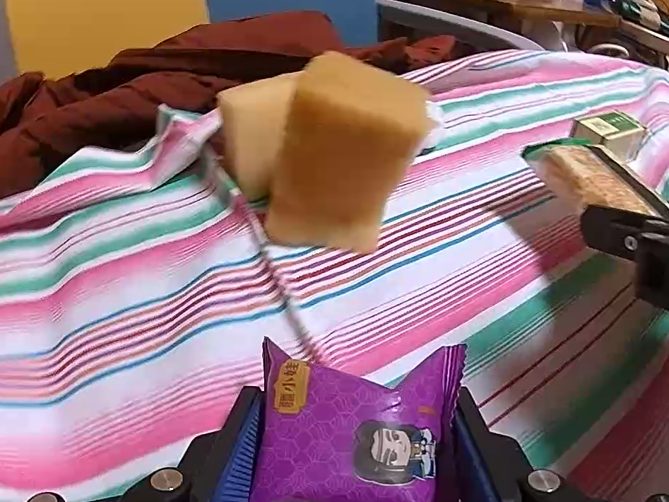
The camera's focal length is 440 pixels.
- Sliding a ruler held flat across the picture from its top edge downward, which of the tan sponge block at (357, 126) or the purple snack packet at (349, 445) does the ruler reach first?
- the tan sponge block
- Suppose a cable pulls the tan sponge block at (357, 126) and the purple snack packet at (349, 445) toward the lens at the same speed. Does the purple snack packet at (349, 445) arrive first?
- yes
